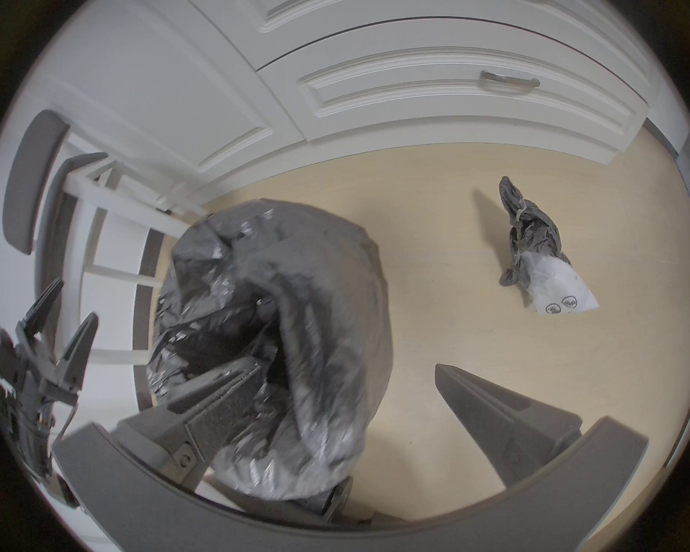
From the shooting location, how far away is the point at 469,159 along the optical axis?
30.3 cm

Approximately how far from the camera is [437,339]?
10.69 inches

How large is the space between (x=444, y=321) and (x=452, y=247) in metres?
0.126

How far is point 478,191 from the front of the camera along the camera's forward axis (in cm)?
28.8

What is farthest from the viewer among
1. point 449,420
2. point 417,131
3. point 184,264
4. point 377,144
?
point 377,144

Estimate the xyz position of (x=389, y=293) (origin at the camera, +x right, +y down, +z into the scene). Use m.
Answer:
(0.077, 0.028, 0.315)

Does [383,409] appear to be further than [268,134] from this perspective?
No

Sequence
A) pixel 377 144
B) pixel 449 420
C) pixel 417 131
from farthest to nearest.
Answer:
1. pixel 377 144
2. pixel 417 131
3. pixel 449 420

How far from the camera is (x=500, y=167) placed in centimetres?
27.6

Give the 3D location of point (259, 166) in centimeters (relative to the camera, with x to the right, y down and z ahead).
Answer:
(-23.5, -30.2, 43.6)

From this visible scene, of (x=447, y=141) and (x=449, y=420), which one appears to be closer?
(x=449, y=420)

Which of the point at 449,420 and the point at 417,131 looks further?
the point at 417,131

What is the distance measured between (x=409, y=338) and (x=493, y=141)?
449 mm

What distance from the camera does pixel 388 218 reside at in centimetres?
34.3

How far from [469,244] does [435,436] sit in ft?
1.078

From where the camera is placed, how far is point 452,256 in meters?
0.289

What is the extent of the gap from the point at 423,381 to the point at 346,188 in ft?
1.334

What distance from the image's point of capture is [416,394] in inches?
10.29

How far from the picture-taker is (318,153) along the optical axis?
399 mm

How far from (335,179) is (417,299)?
318 millimetres

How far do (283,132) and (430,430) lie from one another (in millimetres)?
628

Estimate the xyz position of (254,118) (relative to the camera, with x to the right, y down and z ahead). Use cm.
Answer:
(-18.2, -31.9, 27.9)

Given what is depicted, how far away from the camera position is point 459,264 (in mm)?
282
